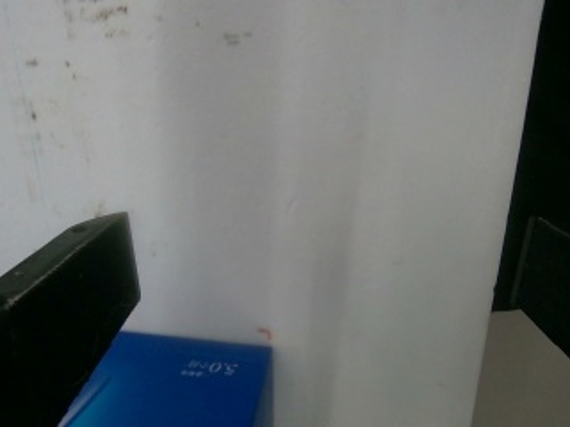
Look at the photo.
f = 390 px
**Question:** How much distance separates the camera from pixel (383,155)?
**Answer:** About 0.225 m.

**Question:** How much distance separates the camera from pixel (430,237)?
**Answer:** About 0.235 m.

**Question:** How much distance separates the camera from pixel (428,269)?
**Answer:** About 0.241 m.

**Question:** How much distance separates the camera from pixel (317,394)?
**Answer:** About 0.275 m.

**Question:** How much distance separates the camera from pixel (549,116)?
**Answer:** About 0.307 m.

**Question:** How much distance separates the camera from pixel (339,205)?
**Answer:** About 0.236 m.

